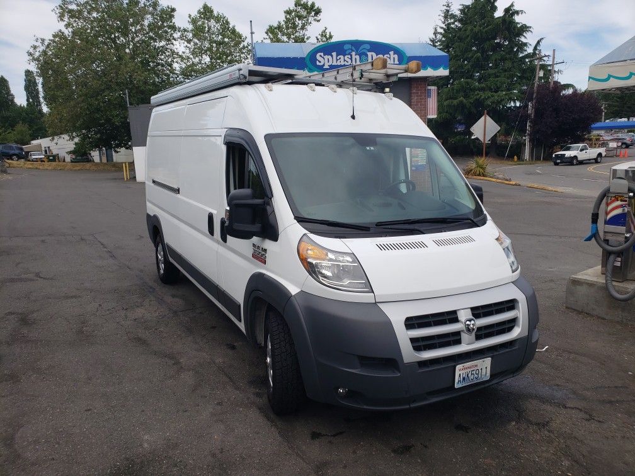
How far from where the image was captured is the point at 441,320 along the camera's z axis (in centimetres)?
323

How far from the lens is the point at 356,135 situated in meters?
4.21

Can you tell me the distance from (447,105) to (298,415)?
48.6 m

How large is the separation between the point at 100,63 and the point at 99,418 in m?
40.3

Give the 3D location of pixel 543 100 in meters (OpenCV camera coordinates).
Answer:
(19.21, -11.71, 43.56)

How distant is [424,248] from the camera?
11.3 feet

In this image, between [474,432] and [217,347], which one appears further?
[217,347]

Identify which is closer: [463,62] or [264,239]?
[264,239]

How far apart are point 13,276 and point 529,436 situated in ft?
24.7

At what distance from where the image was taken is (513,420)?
3.67m

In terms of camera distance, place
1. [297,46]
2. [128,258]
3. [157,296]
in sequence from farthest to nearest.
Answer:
[297,46]
[128,258]
[157,296]

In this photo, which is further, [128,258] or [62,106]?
[62,106]

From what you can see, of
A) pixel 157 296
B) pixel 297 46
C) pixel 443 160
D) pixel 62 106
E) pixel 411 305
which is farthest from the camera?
pixel 62 106

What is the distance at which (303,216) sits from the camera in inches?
141

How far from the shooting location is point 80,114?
3816 centimetres

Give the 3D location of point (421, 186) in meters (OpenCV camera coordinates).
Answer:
(0.84, -0.42, 4.18)

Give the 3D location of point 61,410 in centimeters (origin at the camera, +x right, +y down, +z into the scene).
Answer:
(-193, 130, 386)

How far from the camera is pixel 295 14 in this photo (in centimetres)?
3850

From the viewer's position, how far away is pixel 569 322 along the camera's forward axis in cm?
568

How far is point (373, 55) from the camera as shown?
47.6 ft

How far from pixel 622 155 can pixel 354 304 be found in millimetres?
55124

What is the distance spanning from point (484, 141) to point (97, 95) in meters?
28.7

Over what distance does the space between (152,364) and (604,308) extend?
15.9ft
